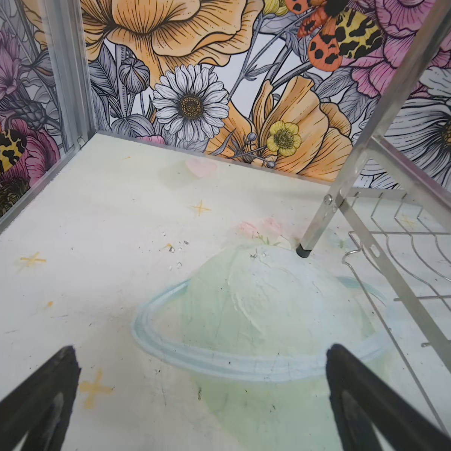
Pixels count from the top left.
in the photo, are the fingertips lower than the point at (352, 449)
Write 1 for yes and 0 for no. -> 0.
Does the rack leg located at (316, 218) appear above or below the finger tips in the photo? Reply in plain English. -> The rack leg located at (316, 218) appears above the finger tips in the photo.
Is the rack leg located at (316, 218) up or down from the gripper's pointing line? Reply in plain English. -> For pointing at the rack leg located at (316, 218), the required vertical shift in the gripper frame is down.
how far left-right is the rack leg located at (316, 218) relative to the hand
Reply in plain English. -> To be in line with the rack leg located at (316, 218), the fingertips should slide 12 cm to the right.
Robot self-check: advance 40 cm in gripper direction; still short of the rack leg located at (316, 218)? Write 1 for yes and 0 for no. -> 0
